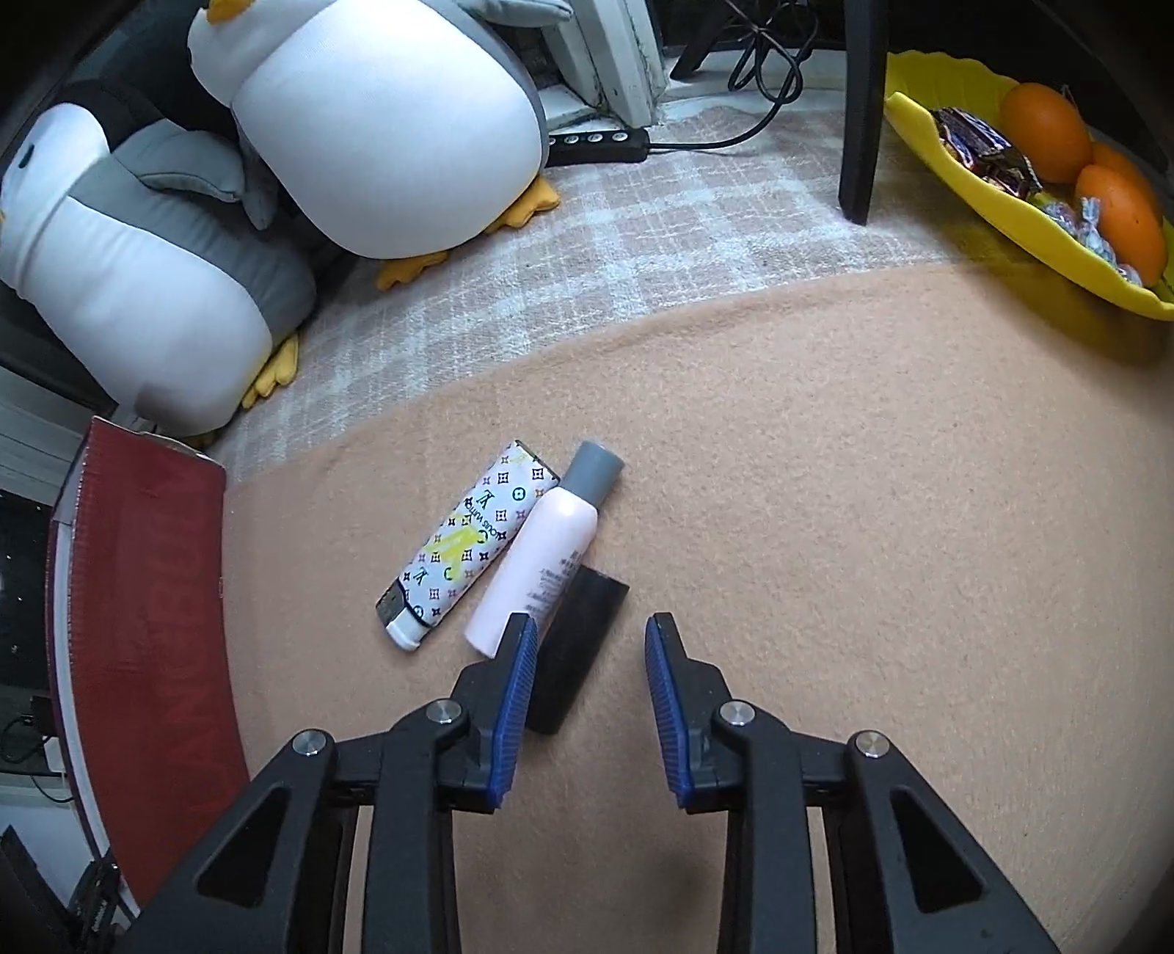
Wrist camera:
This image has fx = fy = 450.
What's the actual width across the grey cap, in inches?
0.5 in
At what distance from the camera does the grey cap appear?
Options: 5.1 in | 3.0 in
5.1 in
